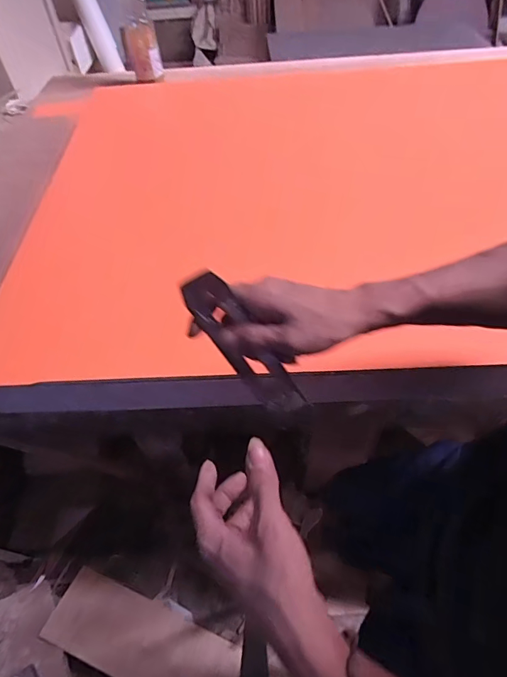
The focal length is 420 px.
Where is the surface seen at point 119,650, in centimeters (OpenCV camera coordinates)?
(-34.6, 80.5, 106.4)

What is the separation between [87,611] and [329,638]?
110.8 centimetres

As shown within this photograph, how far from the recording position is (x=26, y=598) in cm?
109.7

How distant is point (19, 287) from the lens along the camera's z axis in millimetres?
634

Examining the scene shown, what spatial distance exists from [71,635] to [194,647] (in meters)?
0.322

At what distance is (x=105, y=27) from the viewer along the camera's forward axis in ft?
7.614

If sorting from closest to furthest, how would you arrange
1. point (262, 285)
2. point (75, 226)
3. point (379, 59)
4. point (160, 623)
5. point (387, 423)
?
point (262, 285), point (75, 226), point (387, 423), point (160, 623), point (379, 59)

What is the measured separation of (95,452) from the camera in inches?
45.88

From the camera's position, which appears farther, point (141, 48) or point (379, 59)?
point (379, 59)

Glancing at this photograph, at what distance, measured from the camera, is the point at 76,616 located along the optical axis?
1087 millimetres

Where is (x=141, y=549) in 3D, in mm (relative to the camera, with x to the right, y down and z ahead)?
(-356, 668, 1310)

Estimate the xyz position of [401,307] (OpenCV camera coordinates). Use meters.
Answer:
(0.126, -0.026, 0.361)

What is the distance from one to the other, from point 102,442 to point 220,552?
93.6 cm

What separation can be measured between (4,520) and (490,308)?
1.824m

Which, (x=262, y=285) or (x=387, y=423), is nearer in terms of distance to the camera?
(x=262, y=285)

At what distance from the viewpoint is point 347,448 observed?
3.556 feet

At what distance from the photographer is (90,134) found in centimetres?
77.1

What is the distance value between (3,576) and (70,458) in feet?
1.527

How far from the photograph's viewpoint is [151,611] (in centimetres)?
116.6

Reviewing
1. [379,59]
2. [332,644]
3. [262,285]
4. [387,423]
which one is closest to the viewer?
[332,644]

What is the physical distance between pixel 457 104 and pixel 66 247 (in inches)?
44.39

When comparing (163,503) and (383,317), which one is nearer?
(383,317)

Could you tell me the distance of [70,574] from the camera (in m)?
1.281
